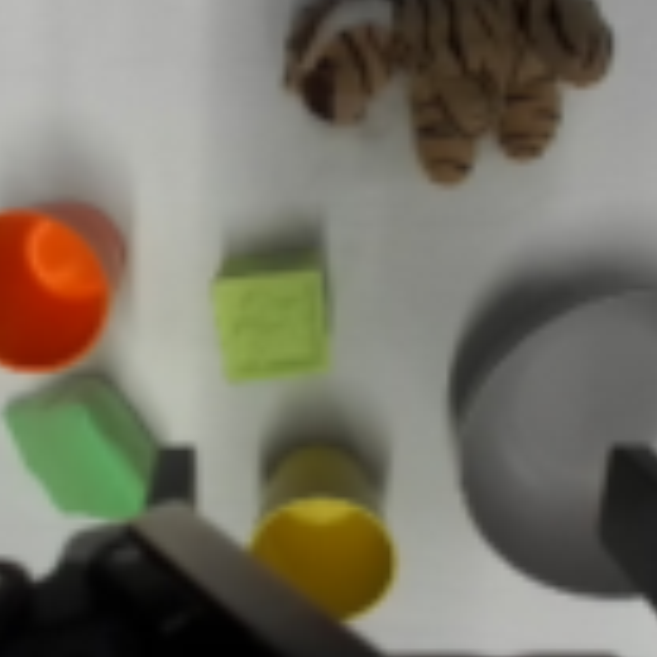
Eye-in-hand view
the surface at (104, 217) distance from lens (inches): 16.1
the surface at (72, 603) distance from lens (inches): 4.0
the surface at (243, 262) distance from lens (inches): 16.9
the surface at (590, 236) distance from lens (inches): 17.3
